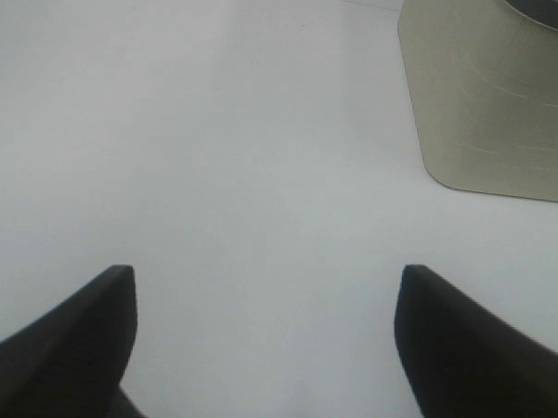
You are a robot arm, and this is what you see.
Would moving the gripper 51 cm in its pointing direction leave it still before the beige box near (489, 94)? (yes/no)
No
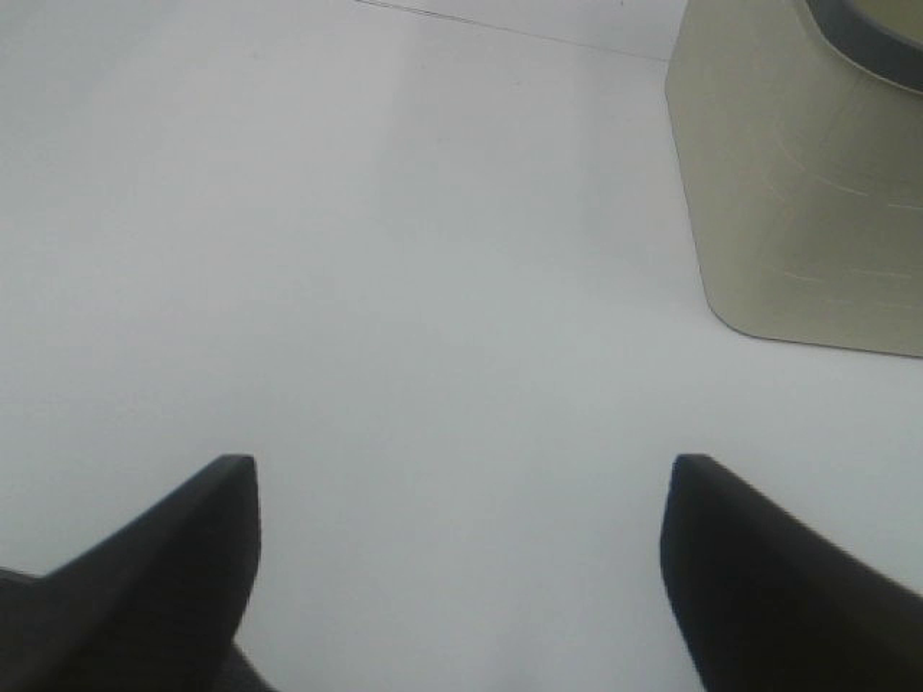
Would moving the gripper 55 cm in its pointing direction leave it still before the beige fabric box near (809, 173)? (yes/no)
No
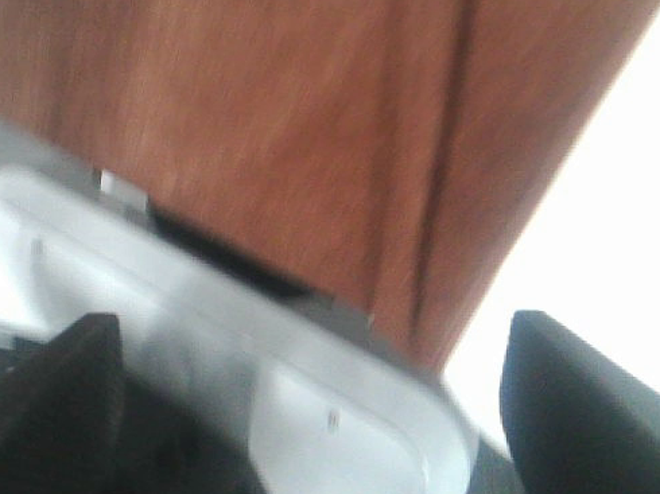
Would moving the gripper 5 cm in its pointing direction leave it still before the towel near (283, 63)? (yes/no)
Yes
